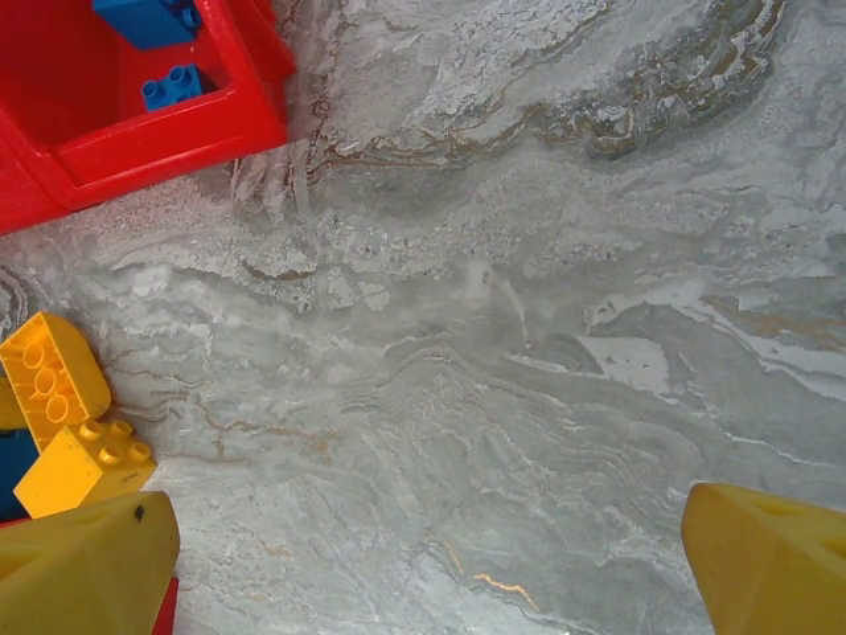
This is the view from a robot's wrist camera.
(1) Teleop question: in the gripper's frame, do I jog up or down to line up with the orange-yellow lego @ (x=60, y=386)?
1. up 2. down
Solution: 2
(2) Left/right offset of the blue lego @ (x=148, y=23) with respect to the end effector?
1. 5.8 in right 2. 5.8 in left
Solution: 2
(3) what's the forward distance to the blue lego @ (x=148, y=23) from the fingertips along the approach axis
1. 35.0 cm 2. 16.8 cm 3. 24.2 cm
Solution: 3
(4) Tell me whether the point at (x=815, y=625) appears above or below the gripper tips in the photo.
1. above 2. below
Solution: 2
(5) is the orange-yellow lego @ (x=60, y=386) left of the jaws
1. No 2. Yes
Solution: 2
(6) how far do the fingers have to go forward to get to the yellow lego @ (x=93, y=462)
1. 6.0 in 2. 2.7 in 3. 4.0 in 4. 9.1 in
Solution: 3
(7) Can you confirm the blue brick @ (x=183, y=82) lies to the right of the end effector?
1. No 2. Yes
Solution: 1
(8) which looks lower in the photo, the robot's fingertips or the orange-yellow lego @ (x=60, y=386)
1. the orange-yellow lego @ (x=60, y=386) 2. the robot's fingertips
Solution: 2
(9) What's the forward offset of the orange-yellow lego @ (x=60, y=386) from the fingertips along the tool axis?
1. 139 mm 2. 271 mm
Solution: 1
